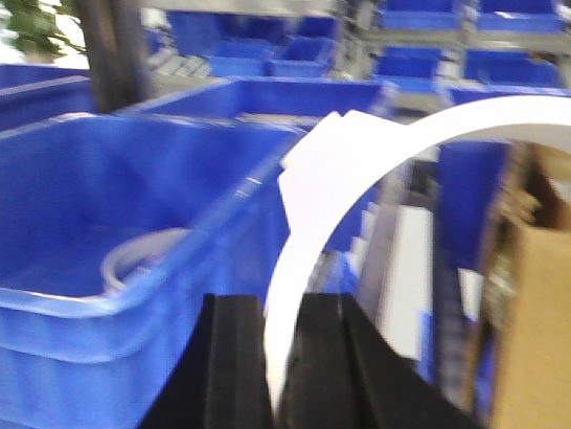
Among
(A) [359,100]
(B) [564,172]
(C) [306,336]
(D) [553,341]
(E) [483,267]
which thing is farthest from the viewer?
(A) [359,100]

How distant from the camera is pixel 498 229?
308 millimetres

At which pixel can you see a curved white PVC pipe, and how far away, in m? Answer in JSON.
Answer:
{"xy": [339, 199], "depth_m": 0.107}

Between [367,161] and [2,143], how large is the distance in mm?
542

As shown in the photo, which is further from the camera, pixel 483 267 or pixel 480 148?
pixel 480 148

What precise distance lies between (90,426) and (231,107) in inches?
31.10

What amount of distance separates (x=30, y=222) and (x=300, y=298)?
1.880 feet

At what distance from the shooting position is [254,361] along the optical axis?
88mm

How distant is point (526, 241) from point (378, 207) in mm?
452

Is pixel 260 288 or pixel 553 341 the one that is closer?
pixel 553 341

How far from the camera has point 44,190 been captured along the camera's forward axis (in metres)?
0.604

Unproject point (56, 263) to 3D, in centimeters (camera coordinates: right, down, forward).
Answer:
(-26.7, 5.7, 61.4)

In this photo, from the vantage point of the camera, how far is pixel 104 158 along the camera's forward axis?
0.651 m

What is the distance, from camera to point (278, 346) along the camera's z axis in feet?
0.315

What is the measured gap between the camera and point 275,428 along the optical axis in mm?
87

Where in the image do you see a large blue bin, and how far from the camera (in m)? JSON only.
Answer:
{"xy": [68, 313], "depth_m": 0.236}

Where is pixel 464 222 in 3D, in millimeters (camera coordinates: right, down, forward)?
(210, 9, 613)

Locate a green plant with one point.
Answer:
(21, 6)

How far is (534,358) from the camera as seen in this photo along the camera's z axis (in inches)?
11.96

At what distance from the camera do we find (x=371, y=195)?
722 mm
